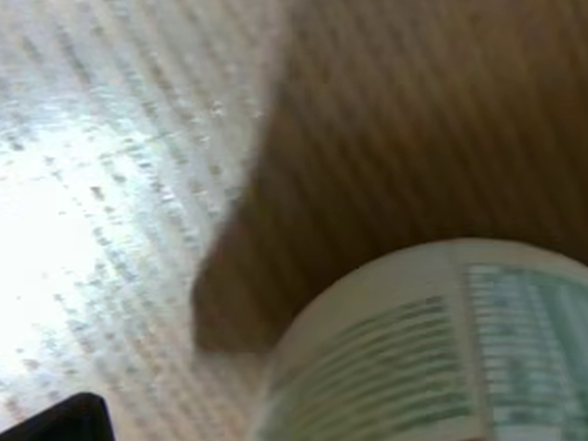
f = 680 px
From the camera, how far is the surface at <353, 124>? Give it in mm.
97 mm or so.

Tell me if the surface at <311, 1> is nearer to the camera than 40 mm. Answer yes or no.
no

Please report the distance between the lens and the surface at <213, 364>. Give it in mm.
Around 118 mm.

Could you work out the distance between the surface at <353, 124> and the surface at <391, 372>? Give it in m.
Estimated: 0.036 m.

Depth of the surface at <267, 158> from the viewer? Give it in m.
Somewhere near 0.101 m.

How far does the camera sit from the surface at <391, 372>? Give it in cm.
Depth: 7.8 cm.

